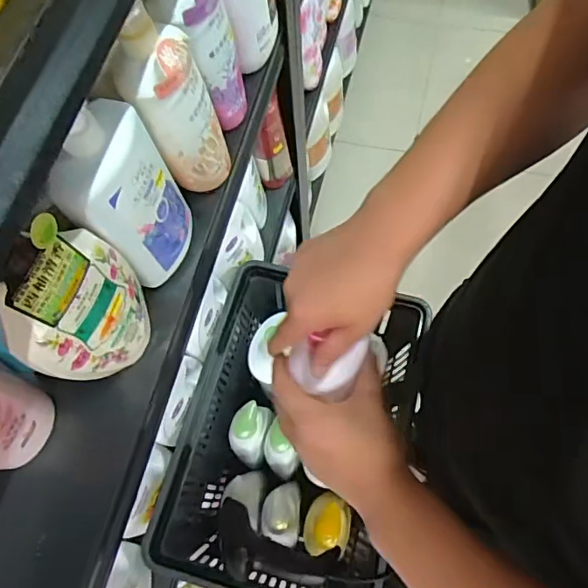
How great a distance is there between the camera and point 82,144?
1.333ft

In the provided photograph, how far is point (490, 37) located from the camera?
1.81 meters

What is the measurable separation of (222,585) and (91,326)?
424 millimetres

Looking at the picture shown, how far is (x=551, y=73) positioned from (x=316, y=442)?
1.079 feet

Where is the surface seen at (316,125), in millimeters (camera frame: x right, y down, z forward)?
(61, -464, 1366)

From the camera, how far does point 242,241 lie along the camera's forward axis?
832 millimetres

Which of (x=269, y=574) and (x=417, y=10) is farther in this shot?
(x=417, y=10)

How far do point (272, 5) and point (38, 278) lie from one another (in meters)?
0.48

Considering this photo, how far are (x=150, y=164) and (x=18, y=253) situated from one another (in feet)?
0.54

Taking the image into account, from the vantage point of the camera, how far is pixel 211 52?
0.53 meters

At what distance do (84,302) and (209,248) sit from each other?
22.6 cm

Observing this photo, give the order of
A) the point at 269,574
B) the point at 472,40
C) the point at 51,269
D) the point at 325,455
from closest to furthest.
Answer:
the point at 51,269 → the point at 325,455 → the point at 269,574 → the point at 472,40

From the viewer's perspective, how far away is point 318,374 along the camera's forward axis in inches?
17.48

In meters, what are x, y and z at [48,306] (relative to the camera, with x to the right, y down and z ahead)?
(-0.187, 0.010, 0.378)

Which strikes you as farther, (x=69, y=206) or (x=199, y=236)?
(x=199, y=236)

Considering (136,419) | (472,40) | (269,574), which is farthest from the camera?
(472,40)

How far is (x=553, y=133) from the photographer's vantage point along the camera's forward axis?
0.37m

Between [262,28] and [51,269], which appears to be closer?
[51,269]

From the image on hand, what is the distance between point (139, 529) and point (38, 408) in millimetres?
353

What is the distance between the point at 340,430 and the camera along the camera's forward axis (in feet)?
1.36

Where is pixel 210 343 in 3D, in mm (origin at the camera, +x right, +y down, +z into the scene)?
(-133, 79, 789)

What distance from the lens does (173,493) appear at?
70.3 cm

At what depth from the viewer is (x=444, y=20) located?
184.3 cm
